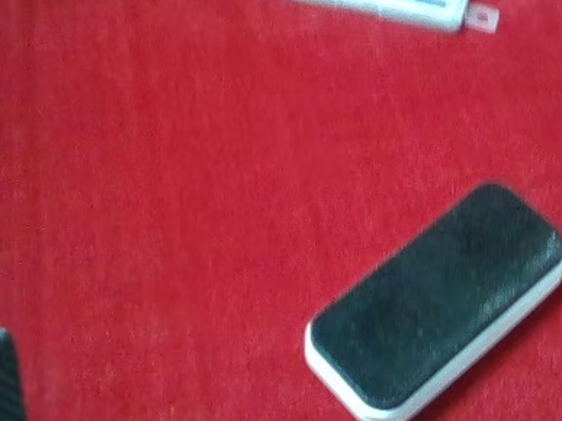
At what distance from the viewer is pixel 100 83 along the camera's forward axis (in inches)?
19.86

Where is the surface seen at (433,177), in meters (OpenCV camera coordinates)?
(0.080, -0.017, 0.459)

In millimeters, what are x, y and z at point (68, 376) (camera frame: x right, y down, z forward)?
(-25, 19, 108)

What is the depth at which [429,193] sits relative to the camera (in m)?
0.455

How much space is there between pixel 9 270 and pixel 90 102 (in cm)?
10.6

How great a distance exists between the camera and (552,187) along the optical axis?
45.2 cm

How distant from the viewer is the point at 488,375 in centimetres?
40.2

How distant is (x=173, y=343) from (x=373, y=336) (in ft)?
0.322

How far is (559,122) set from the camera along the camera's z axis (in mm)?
473

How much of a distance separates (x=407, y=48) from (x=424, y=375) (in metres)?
0.212

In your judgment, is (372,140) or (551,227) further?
(372,140)

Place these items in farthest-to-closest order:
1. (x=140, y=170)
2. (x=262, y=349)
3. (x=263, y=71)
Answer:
(x=263, y=71), (x=140, y=170), (x=262, y=349)

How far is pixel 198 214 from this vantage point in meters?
0.456

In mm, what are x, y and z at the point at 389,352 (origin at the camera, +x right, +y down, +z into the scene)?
(47, 61, 378)

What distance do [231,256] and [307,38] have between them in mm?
148

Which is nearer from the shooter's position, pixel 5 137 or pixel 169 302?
pixel 169 302

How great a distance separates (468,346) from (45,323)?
197 millimetres

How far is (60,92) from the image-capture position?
50.2cm

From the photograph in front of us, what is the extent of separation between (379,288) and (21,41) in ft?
0.882

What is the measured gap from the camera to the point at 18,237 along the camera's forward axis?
17.95 inches

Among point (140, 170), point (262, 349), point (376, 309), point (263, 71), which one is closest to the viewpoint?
point (376, 309)

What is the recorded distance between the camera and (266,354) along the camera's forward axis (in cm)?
41.5
